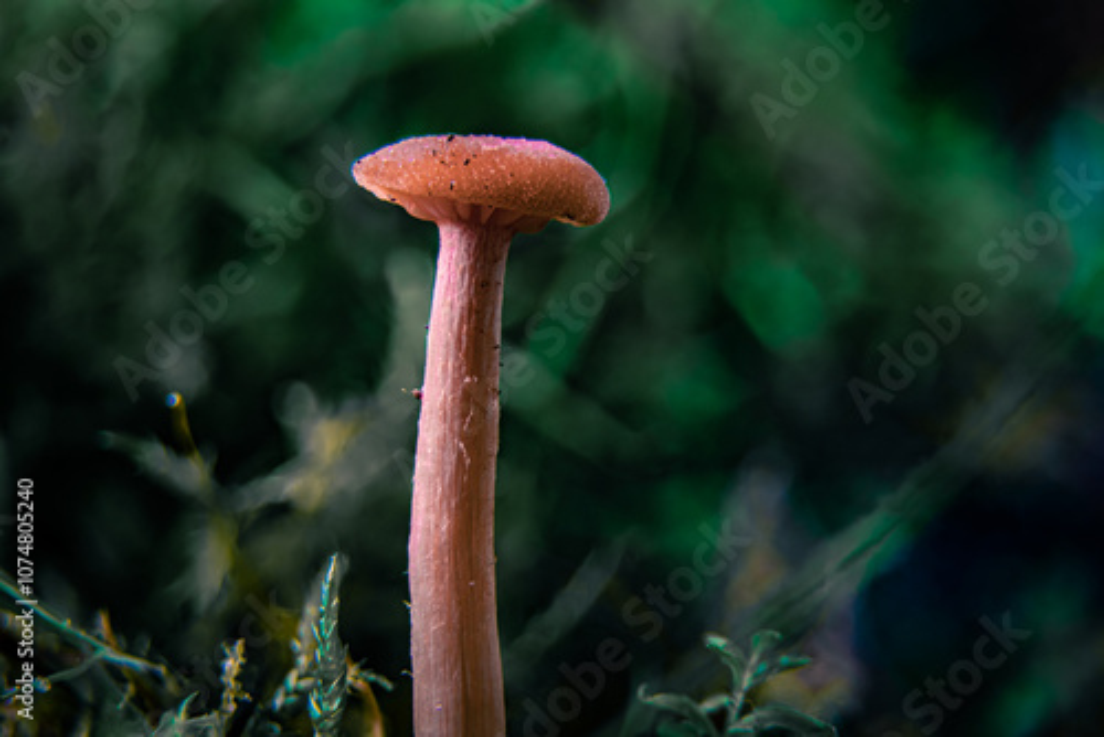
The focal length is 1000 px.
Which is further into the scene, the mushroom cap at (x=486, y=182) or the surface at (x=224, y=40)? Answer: The surface at (x=224, y=40).
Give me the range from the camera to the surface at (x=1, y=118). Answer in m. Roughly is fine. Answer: About 0.10 meters from the camera.
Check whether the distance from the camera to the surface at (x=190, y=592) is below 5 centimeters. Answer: No
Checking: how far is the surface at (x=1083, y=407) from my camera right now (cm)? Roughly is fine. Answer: Roughly 10 centimeters from the viewpoint.
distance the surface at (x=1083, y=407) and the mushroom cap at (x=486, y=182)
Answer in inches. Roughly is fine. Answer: Roughly 3 inches in a straight line.
